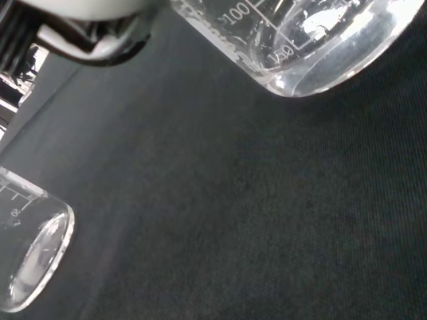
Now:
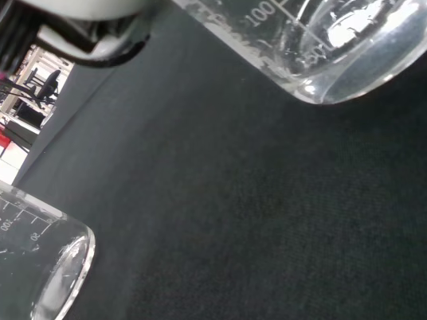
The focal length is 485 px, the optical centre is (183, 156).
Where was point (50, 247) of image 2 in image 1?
[31, 222]
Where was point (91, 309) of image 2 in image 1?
[69, 281]
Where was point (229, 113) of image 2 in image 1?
[206, 101]
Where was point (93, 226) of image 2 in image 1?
[72, 204]
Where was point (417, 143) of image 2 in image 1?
[368, 136]
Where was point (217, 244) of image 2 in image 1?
[190, 222]
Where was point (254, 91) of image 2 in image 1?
[230, 82]
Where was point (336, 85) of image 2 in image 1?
[305, 80]
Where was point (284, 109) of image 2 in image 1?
[256, 100]
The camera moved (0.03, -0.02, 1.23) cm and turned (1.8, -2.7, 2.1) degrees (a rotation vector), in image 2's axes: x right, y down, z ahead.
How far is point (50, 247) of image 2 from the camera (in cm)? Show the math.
Match in image 1: (31, 222)
Lens distortion: small
With the camera's turn undone = (31, 222) rotated by (-1.8, 2.7, -2.1) degrees = (58, 242)
Parallax in x = 58 - 50 = 8 px, too small to triangulate
Depth by eye ≈ 23.2 cm
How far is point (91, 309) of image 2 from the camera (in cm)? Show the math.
Match in image 1: (69, 281)
Lens distortion: small
With the camera's turn undone = (69, 281) rotated by (-1.8, 2.7, -2.1) degrees = (97, 300)
Parallax in y = 300 - 309 = -9 px, too small to triangulate
Depth by eye ≈ 20.6 cm
